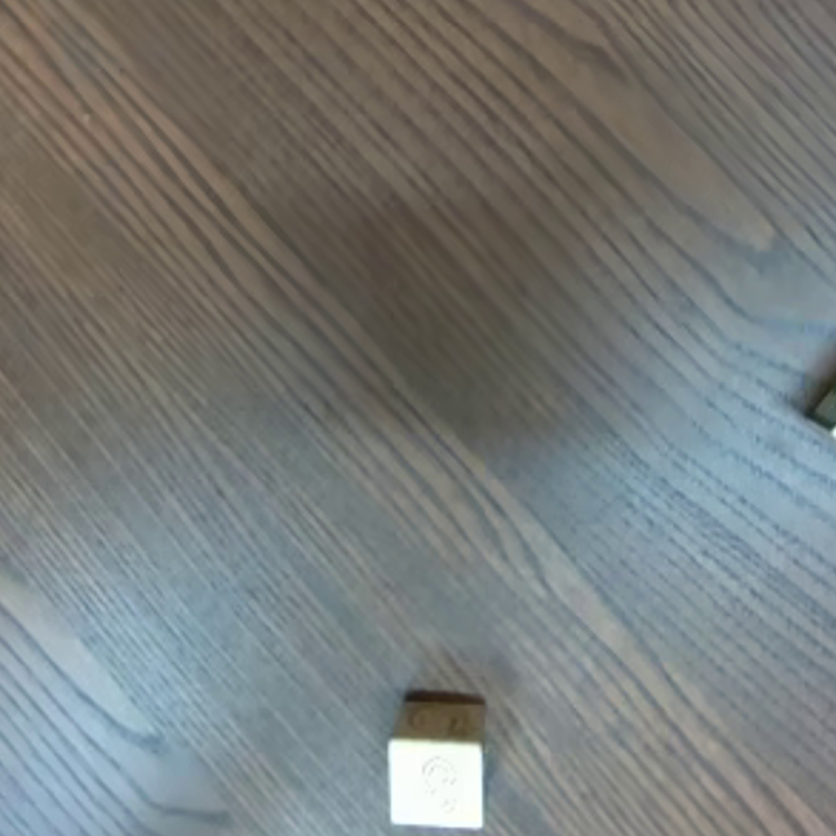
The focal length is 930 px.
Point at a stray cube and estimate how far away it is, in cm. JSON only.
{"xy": [435, 748], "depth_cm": 30.1}
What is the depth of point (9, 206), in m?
0.336
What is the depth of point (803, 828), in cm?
31.4
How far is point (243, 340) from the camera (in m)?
0.327
